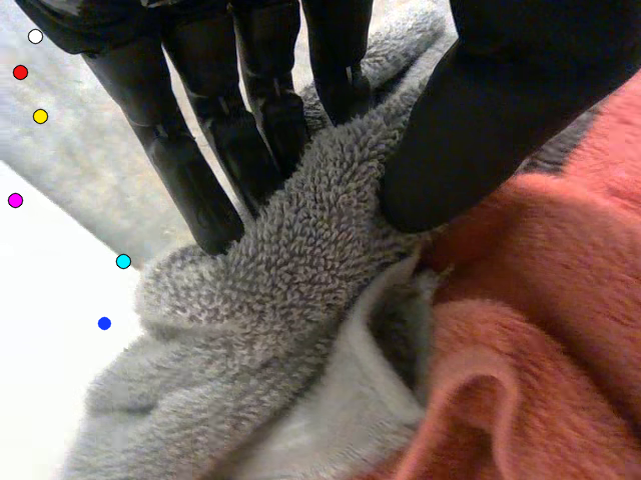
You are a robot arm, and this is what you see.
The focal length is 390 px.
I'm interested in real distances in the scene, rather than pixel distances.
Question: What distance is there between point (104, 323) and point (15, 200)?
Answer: Somewhere around 15.9 cm.

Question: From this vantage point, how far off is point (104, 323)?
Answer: Its depth is about 36.2 cm.

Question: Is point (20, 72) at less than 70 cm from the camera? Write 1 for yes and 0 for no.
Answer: 1

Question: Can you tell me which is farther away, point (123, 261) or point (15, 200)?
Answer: Point (123, 261) is further.

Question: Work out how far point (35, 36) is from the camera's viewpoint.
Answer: Estimated at 40.7 cm.

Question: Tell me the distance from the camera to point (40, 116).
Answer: It's 41.9 cm away.

